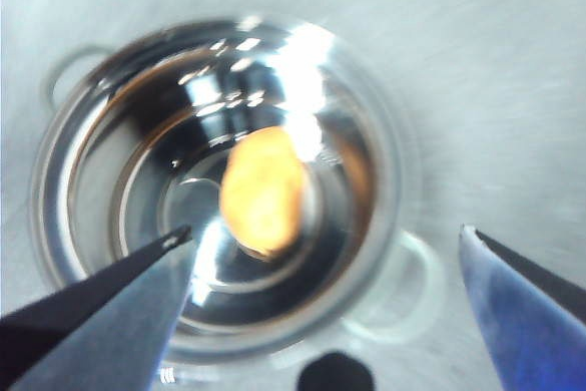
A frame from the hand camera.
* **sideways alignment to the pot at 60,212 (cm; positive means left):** 16.6
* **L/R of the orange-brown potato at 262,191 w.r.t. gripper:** left
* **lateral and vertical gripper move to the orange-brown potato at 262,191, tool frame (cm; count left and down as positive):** [4.5, 6.9]
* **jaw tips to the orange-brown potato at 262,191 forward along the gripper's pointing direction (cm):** 16.6
